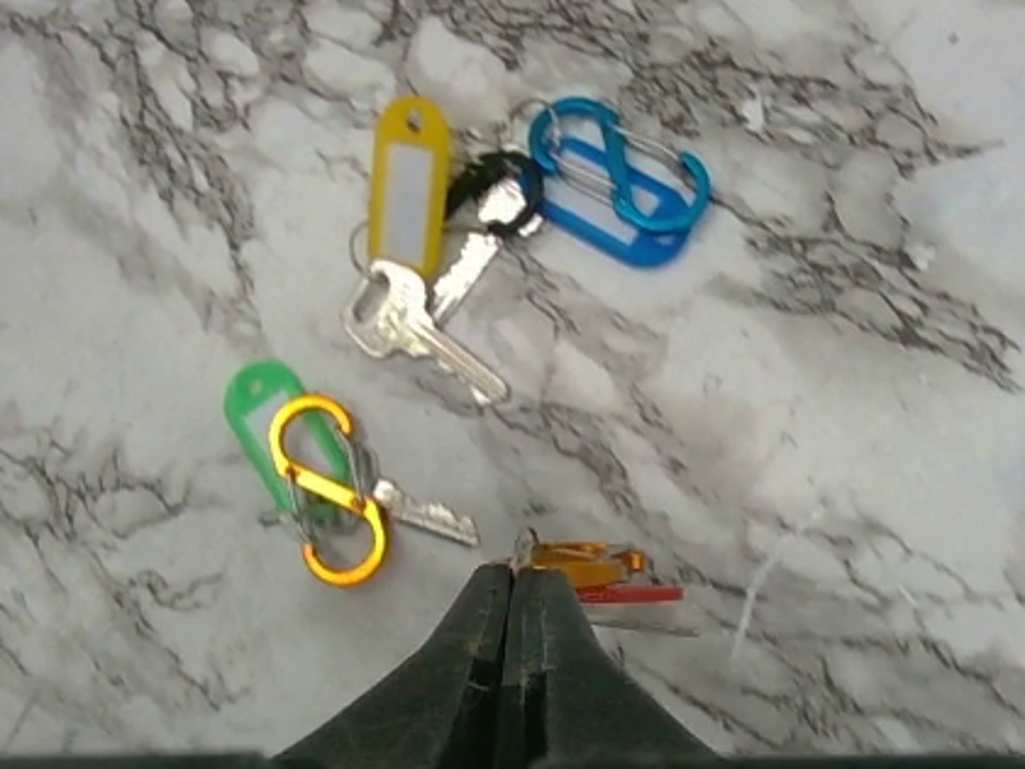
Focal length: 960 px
Starting at the blue clip located at (613, 186) and applying the offset to the yellow tag located at (413, 142) twice, on which side of the yellow tag located at (413, 142) do you land, right or left?
Answer: Left
Suppose the green tag located at (259, 389) and the yellow tag located at (413, 142) trade spots. Would the green tag located at (259, 389) then be the one farther right in the image?
Answer: Yes
Loading items starting from the right side of the image, is the blue clip located at (613, 186) loaded before or after the orange clip located at (289, 467)?
Answer: Before
Does dragging the green tag located at (259, 389) leftward take it away from the middle of the image?
Answer: Yes
